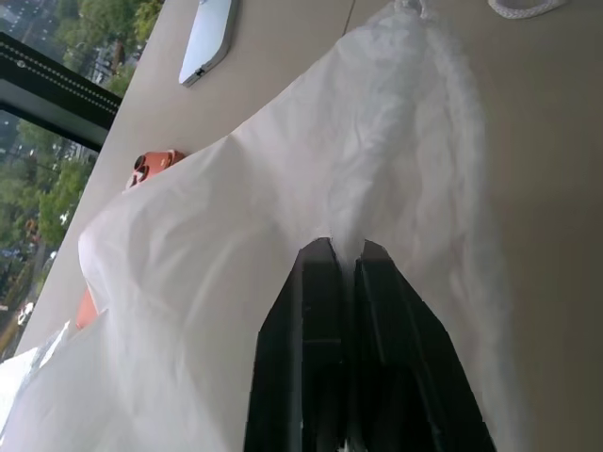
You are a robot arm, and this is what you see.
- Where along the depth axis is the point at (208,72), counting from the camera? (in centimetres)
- approx. 38.8 cm
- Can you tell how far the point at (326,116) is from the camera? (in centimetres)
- approx. 14.0 cm
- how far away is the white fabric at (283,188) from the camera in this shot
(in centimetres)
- approx. 14.8 cm
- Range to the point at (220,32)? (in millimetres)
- approx. 377 mm
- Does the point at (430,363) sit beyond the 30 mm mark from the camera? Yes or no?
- yes
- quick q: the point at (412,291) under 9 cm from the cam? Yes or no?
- yes
